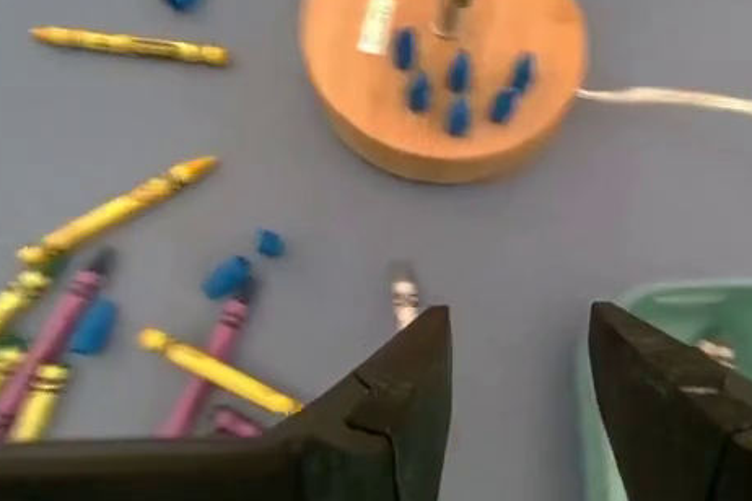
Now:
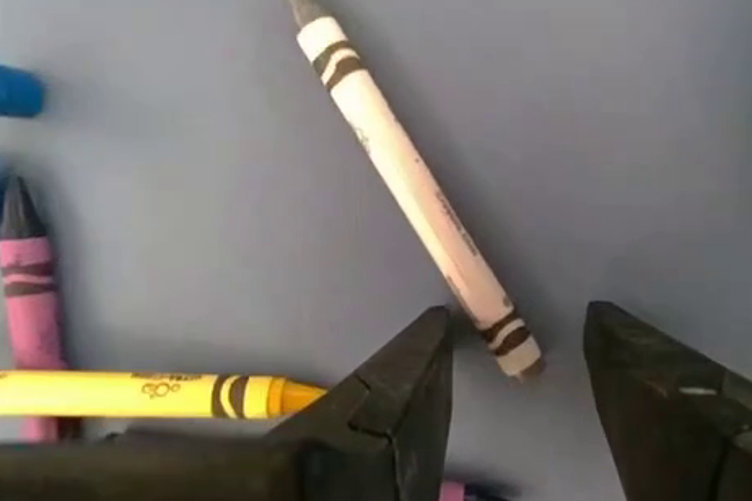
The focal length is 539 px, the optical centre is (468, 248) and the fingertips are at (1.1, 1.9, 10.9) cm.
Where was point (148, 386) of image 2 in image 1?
[264, 388]
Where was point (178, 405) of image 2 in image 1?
[270, 402]
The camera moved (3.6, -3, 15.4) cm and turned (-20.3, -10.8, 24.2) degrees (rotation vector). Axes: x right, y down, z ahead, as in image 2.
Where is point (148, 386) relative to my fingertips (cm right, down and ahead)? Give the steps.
Match in image 1: (264, 388)
Lens distortion: small
Without the rotation = (264, 388) rotated by (20.3, 10.8, -24.2) degrees = (408, 241)
Shift in x = 408 - 148 = 260 px
Pixels from centre = 408 - 468 = -60 px
Depth = (focal length · move right - pixels from centre · move ahead) / shift = (539 · 3.6 - (-60) · 15.4) / 260 = (1940.4 - (-924)) / 260 = 2864.4 / 260 = 11.0 cm
Right of the camera = (x - centre x) · depth / focal length = (148 - 468) · 11.0 / 539 = -6.5 cm
Down from the camera = (y - centre y) · depth / focal length = (386 - 248) · 11.0 / 539 = 2.8 cm
Offset = (right, down, depth) - fingertips = (-6.5, 2.8, 11.0) - (1.1, 1.9, 10.9) = (-7.6, 0.9, 0.1) cm
Between the fingers? no
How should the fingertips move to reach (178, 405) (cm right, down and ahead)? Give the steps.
Match in image 1: (270, 402)
Lens distortion: small
Without the rotation = (270, 402) rotated by (20.3, 10.8, -24.2) degrees = (419, 250)
Shift in x = 419 - 178 = 241 px
Pixels from centre = 419 - 468 = -49 px
Depth = (focal length · move right - pixels from centre · move ahead) / shift = (539 · 3.6 - (-49) · 15.4) / 241 = (1940.4 - (-754.6)) / 241 = 2695 / 241 = 11.2 cm
Right of the camera = (x - centre x) · depth / focal length = (178 - 468) · 11.2 / 539 = -6.0 cm
Down from the camera = (y - centre y) · depth / focal length = (405 - 248) · 11.2 / 539 = 3.3 cm
Offset = (right, down, depth) - fingertips = (-6.0, 3.3, 11.2) - (1.1, 1.9, 10.9) = (-7.1, 1.4, 0.3) cm
Between the fingers? no
